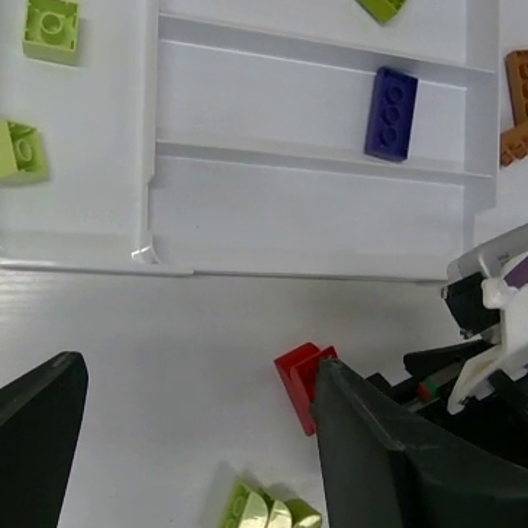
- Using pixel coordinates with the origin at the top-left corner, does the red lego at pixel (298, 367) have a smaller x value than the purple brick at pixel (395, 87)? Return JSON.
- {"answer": "yes"}
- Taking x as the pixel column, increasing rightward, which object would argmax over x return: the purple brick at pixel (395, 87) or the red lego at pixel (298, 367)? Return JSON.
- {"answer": "the purple brick"}
